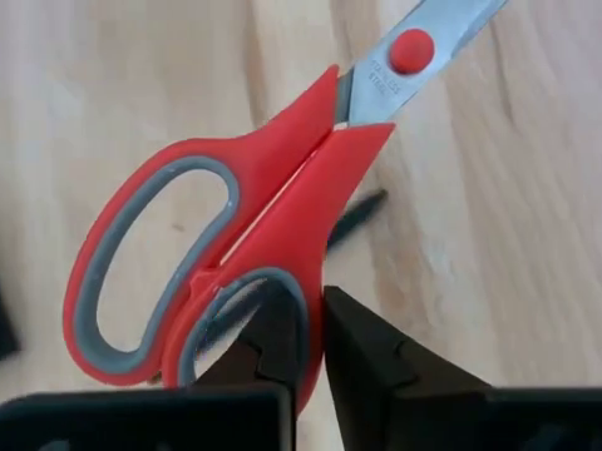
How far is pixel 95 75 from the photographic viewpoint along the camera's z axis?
0.216 metres

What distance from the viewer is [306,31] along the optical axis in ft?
0.665

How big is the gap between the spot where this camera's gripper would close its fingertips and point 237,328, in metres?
0.093

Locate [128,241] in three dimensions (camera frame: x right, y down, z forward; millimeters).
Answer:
(-89, 8, 203)

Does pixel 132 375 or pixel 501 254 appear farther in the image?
pixel 501 254

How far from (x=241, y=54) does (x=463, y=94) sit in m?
0.109

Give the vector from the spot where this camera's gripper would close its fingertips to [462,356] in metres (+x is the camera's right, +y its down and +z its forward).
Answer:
(0.067, 0.036, 0.069)

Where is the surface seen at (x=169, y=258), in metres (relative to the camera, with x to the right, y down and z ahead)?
(-0.066, 0.017, 0.199)

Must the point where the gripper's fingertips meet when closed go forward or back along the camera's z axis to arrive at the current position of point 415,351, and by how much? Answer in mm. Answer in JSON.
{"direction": "back", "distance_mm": 39}

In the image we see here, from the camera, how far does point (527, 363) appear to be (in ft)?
0.575

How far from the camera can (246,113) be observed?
7.96 inches

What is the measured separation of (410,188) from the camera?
189mm

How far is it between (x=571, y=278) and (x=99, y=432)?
7.60 inches

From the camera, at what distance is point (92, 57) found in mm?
217

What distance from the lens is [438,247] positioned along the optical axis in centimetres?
18.4

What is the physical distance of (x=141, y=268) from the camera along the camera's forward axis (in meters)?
0.201

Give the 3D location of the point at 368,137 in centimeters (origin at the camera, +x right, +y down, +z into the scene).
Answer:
(1.6, -2.1, 10.0)

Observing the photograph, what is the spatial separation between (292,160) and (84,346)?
69mm

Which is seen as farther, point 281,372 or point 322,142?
point 322,142

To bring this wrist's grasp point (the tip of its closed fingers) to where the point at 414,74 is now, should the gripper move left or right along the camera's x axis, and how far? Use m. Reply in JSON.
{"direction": "right", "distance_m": 0.025}

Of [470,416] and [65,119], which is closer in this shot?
[470,416]

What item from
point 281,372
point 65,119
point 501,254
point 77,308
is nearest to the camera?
point 281,372

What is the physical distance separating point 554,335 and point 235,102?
17.8cm

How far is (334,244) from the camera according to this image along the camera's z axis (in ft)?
0.624

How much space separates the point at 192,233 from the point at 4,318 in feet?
0.382

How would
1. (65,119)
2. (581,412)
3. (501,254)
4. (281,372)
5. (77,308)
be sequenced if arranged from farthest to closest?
(65,119) → (501,254) → (77,308) → (281,372) → (581,412)

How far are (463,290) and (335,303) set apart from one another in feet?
0.356
